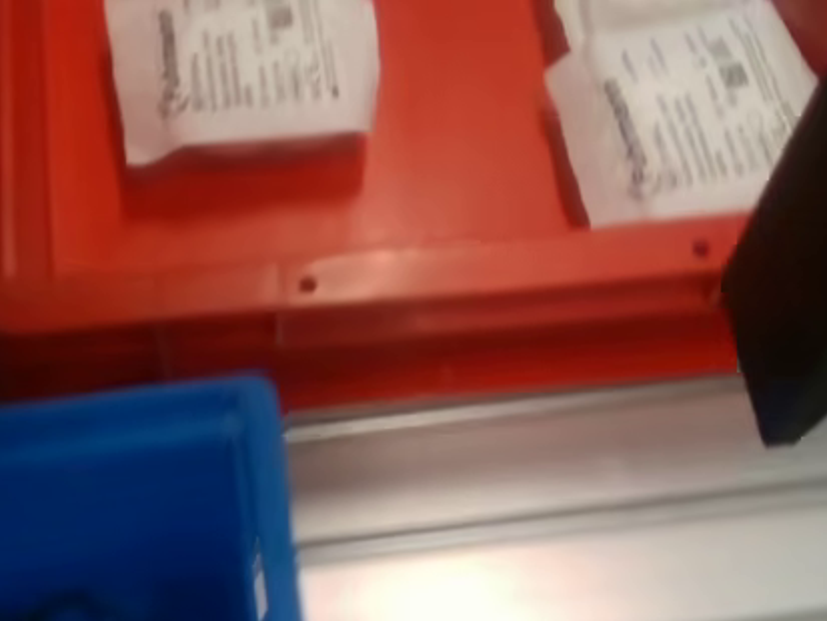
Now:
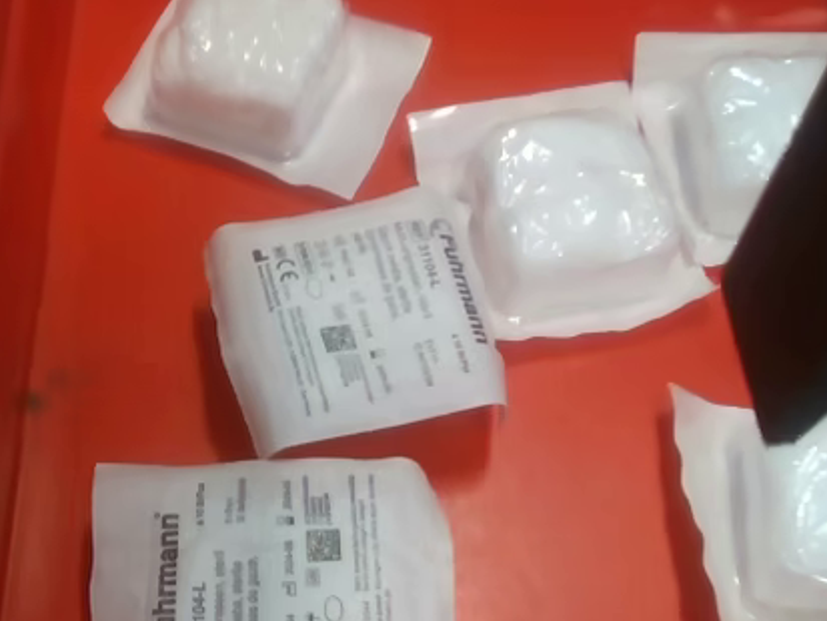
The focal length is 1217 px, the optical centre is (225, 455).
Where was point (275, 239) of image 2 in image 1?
out of view
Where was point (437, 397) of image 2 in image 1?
out of view
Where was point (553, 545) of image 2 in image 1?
[448, 19]
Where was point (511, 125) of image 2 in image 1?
out of view
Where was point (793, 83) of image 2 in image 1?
out of view
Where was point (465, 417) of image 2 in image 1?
out of view
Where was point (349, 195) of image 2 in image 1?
out of view
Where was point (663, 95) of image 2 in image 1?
out of view
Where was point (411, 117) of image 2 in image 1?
out of view
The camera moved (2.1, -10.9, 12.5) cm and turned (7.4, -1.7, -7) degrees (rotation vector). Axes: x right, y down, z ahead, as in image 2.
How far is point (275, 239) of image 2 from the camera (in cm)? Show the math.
In image 1: out of view, so can't triangulate
Estimated depth ~ 33.3 cm
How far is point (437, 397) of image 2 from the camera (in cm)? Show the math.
In image 1: out of view, so can't triangulate
Estimated depth ~ 31.1 cm
